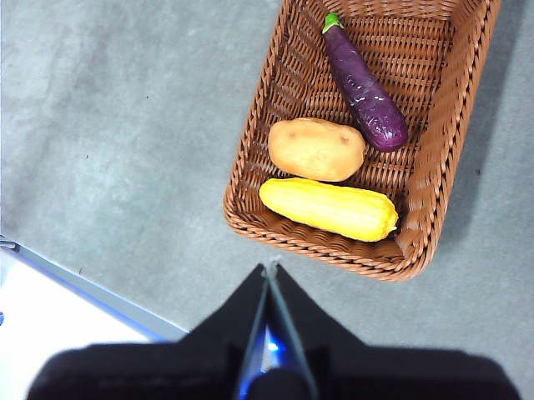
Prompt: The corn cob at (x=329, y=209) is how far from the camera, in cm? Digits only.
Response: 33.7

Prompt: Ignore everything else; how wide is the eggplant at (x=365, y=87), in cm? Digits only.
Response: 3.2

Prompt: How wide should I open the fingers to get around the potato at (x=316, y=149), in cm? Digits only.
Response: 5.5

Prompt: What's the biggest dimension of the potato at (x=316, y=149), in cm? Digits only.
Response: 9.1

